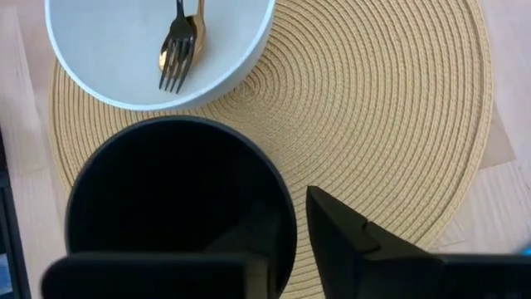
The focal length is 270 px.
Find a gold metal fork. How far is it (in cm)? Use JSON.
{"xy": [175, 55], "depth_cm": 21.2}
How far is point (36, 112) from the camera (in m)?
0.252
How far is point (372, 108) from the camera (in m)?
0.204
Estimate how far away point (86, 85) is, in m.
0.160
